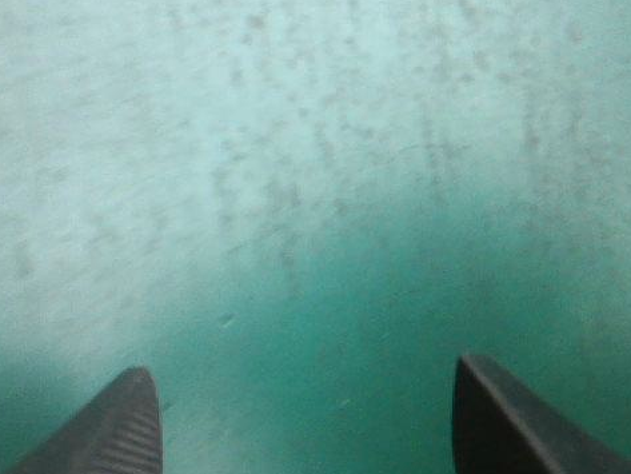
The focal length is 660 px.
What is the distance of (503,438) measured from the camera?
0.312ft

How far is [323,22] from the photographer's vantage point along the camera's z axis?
0.763 feet

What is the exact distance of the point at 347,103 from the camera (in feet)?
0.765

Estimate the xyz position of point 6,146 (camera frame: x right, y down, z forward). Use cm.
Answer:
(-8.6, -2.5, 18.3)

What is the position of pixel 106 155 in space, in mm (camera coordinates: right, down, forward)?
(-62, -24, 194)

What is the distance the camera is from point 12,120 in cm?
18.4

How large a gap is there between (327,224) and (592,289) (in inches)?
4.86

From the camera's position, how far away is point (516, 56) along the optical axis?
0.270m

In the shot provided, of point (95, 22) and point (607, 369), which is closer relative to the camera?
point (95, 22)

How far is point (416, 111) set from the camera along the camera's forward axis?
0.808 feet

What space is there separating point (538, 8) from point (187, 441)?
0.219 m

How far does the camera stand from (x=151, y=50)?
204 mm

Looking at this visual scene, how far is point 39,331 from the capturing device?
180 mm

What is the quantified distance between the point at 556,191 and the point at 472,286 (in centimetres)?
5.9

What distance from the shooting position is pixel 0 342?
0.576ft

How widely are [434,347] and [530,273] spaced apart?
5.4 cm

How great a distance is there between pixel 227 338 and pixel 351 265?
5.1cm

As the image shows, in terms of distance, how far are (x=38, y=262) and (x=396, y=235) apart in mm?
119

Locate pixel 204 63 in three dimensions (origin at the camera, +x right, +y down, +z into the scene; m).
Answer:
(-0.036, -0.056, 0.212)

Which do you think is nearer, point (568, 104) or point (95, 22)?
point (95, 22)
